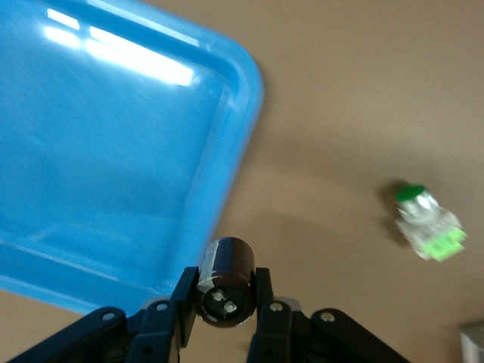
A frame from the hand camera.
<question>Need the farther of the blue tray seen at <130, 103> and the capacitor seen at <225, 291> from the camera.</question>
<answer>the blue tray</answer>
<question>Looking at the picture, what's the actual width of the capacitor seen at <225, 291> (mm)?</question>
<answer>approx. 27 mm</answer>
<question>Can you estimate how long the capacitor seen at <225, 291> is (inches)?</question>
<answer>approx. 1.9 in</answer>
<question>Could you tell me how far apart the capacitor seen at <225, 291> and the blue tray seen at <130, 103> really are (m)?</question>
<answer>approx. 0.179 m</answer>
